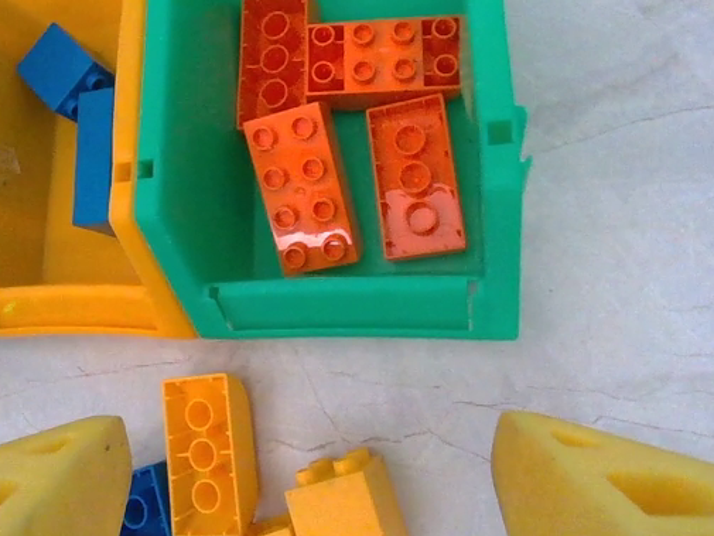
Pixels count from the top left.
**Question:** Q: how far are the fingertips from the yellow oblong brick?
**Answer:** 15.4 cm.

